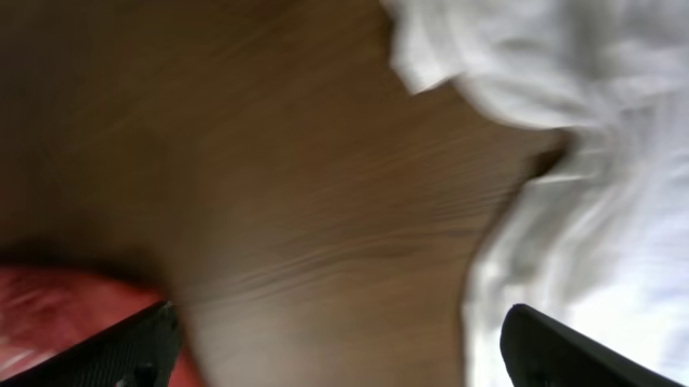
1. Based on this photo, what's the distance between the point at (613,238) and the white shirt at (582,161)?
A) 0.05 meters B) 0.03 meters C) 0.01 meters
A
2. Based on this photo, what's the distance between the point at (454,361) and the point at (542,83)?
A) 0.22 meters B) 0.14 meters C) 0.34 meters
A
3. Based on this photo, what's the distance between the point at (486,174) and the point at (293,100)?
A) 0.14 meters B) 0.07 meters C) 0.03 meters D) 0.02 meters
A
